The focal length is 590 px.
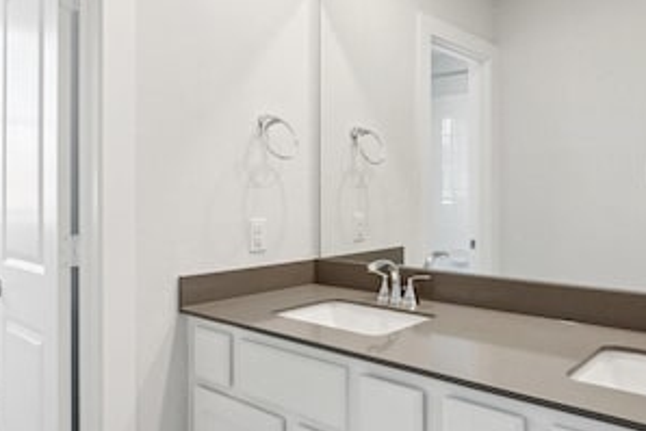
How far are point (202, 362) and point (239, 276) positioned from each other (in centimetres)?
32

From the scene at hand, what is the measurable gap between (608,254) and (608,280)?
0.07m

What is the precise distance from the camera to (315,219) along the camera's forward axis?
7.73 ft

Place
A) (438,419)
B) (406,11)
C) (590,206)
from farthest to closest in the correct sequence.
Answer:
(406,11) > (590,206) > (438,419)

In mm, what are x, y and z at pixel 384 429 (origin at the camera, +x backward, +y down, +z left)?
(-1346, 477, -145)

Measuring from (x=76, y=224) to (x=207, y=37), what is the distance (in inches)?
27.8

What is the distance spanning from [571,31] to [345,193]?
39.8 inches

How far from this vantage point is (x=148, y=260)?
1.86m

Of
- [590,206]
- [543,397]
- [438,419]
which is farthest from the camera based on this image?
[590,206]

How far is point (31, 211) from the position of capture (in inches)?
76.6

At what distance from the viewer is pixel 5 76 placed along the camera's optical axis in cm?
211

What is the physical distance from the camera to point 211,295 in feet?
6.60

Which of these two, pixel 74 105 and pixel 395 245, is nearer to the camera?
pixel 74 105

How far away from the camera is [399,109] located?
2.14 meters

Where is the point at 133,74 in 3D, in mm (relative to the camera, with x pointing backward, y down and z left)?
(-1785, -417, 545)

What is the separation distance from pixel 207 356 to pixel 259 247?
0.44 meters

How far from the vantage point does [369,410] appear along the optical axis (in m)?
1.38

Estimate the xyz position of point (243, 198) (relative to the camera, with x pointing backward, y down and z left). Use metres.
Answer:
(-2.10, -0.07, 0.26)

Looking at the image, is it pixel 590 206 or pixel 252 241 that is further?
pixel 252 241

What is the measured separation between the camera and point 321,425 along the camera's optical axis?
149 centimetres

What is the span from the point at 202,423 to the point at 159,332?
0.31 metres

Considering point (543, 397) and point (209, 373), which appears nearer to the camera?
point (543, 397)

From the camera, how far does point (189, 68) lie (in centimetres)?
192
